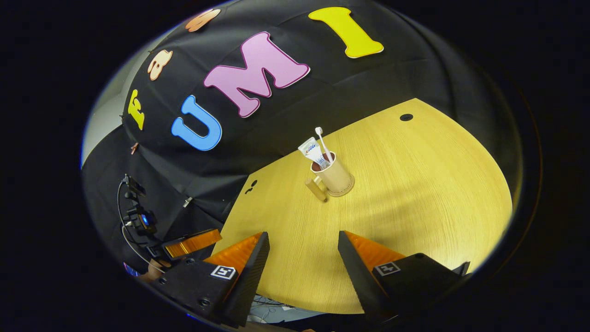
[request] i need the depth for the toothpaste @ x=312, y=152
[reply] The toothpaste @ x=312, y=152 sits about 39.5 cm away.
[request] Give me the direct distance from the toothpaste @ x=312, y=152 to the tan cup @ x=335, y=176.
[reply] My estimate is 9.8 cm.
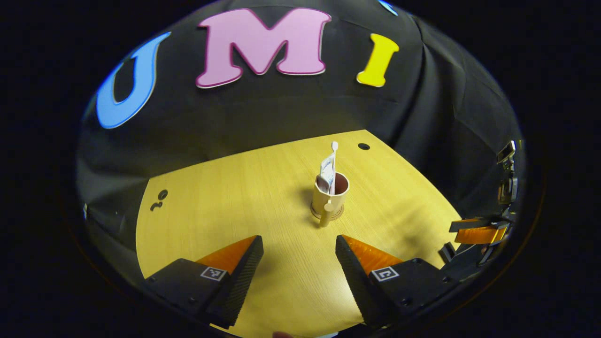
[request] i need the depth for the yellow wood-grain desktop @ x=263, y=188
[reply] The yellow wood-grain desktop @ x=263, y=188 sits about 43.3 cm away.
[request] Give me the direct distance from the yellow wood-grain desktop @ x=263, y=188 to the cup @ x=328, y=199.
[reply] My estimate is 21.6 cm.
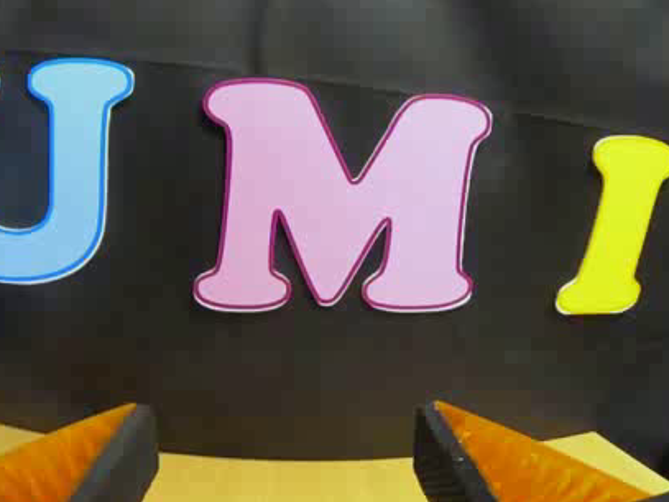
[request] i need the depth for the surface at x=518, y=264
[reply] The surface at x=518, y=264 sits about 68.9 cm away.
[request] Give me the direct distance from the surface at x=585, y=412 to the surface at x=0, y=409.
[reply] My estimate is 95.1 cm.
